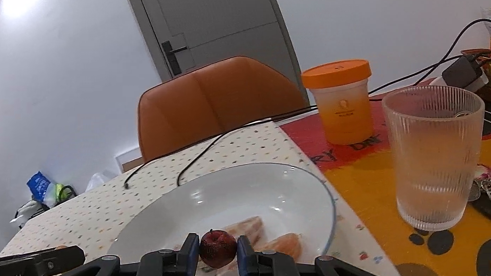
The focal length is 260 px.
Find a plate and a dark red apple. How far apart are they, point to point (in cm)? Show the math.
Plate: at (289, 198), depth ~ 23.7 cm
Dark red apple: at (217, 250), depth ~ 12.9 cm
Offset in the image plane ~ 6.8 cm
Depth offset = 23.7 - 12.9 = 10.8 cm
Total distance = sqrt(offset in the image plane**2 + depth offset**2) = sqrt(6.8**2 + 10.8**2) = 12.8 cm
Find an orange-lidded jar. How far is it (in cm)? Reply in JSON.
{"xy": [338, 85], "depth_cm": 29.1}
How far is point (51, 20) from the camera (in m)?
1.315
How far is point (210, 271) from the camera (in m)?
0.210
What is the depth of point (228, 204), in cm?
28.2
